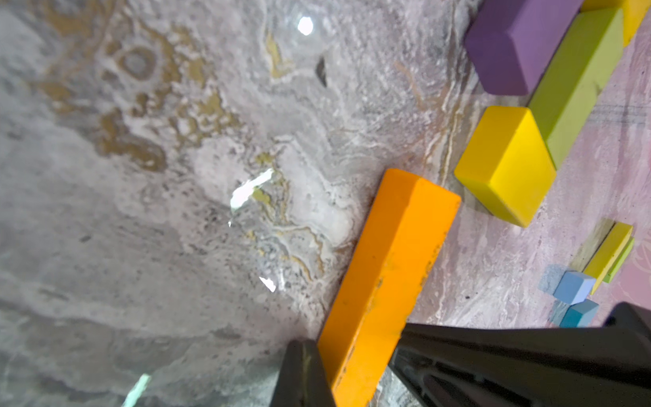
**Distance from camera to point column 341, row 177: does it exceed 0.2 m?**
No

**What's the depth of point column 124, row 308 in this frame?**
0.057 m

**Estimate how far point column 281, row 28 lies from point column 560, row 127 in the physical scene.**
0.133 m

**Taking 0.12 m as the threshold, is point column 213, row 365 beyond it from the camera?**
No

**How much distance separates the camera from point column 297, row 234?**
0.080 m

